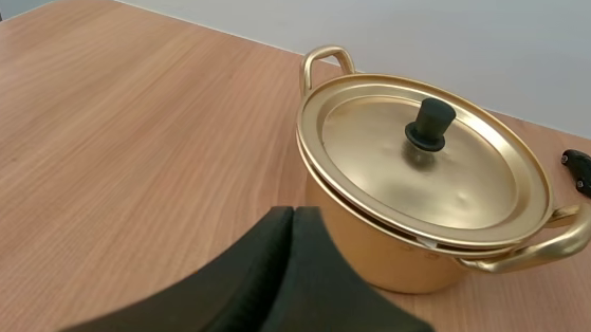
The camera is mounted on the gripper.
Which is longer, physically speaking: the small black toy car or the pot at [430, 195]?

pot

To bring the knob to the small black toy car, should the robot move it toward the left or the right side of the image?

right

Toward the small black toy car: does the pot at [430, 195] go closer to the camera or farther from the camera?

farther

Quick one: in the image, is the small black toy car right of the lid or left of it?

right

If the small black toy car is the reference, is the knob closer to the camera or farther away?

closer

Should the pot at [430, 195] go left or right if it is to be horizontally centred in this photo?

left

